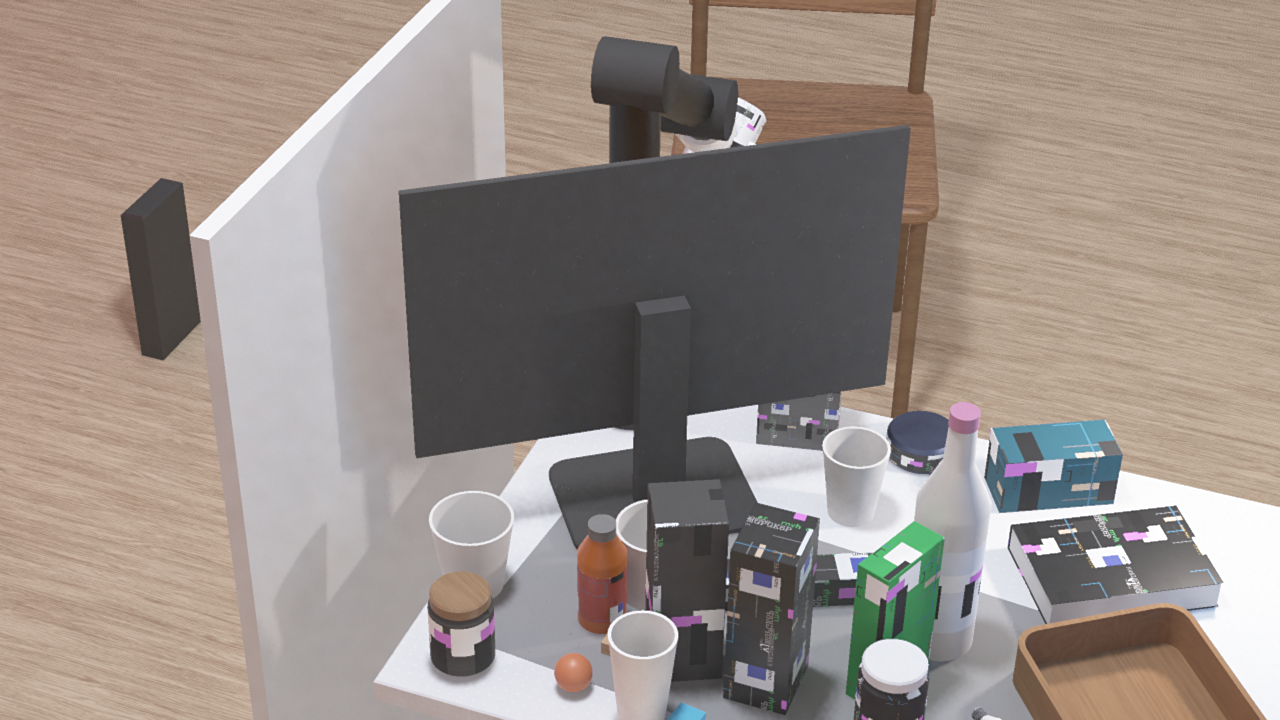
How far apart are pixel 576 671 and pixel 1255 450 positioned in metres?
1.862

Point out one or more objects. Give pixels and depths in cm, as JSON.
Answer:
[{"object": "ball", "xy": [573, 672], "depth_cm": 217.1}, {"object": "jar", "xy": [461, 624], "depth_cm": 216.4}]

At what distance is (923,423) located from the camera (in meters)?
2.516

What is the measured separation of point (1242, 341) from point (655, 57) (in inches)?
77.92

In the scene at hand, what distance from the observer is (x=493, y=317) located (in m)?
2.242

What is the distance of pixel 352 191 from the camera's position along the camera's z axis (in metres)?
2.197

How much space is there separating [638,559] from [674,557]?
15.4 centimetres

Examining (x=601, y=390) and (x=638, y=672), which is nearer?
(x=638, y=672)

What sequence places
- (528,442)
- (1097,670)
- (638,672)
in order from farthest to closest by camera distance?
(528,442), (1097,670), (638,672)

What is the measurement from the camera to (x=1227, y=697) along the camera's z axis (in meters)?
2.163

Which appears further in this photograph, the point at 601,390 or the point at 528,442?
the point at 528,442

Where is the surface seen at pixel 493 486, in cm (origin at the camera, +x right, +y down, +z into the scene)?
(-19.3, 16.7, 280.8)

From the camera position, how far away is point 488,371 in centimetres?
228.0

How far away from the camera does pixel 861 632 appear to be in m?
2.136

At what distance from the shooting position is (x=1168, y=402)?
3759 mm

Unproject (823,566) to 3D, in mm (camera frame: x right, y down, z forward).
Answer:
(198, 223, 2300)

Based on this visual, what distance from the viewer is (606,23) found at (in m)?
4.918

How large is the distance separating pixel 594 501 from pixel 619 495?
0.100ft
